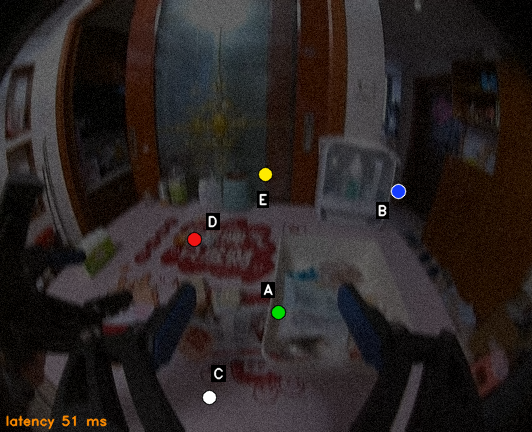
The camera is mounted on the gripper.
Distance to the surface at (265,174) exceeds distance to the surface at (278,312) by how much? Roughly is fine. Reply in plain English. Around 515 millimetres, I think.
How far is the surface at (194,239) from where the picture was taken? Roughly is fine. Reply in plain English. Depth: 581 millimetres.
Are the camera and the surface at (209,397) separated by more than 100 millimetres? yes
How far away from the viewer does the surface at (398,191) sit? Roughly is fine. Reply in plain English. Close to 2879 millimetres.
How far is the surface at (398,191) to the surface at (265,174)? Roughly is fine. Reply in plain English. They're about 3045 millimetres apart.
